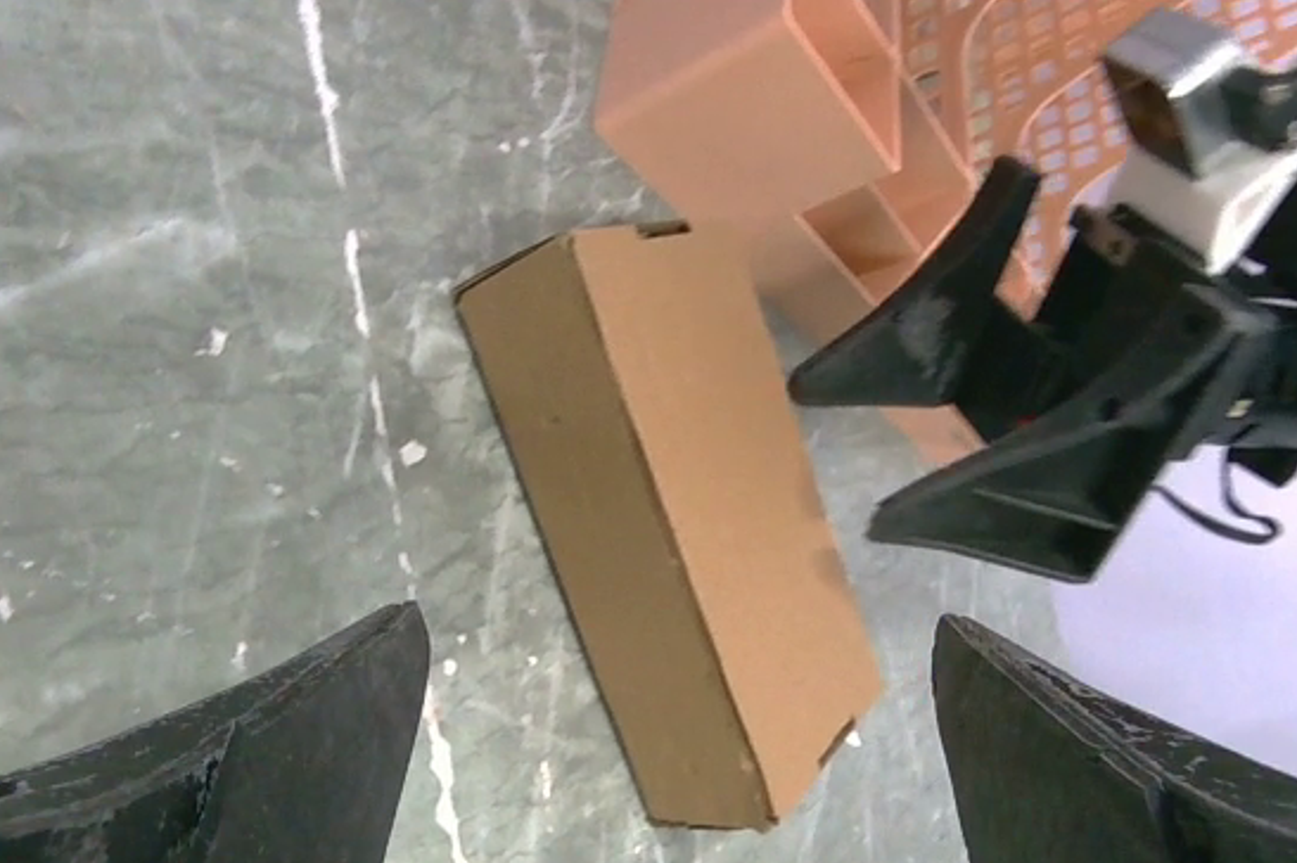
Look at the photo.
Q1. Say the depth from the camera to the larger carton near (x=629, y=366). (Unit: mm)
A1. Approximately 257 millimeters

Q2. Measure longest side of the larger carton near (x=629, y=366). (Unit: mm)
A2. Approximately 177 millimeters

